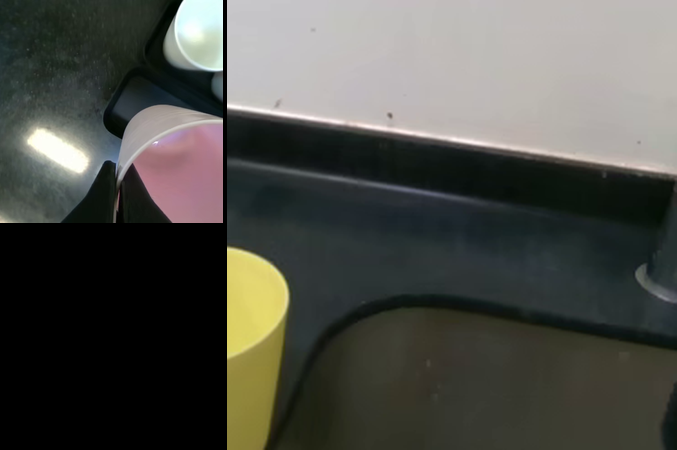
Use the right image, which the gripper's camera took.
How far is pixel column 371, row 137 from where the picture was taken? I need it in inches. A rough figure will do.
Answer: 19 inches
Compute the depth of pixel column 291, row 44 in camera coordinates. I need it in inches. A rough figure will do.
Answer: 19 inches
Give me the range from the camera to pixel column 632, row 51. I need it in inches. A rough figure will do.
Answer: 18 inches
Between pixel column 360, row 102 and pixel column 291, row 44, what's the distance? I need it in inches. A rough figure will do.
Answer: 3 inches
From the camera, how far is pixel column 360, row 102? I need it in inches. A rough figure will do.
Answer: 19 inches
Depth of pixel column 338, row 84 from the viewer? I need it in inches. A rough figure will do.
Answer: 19 inches
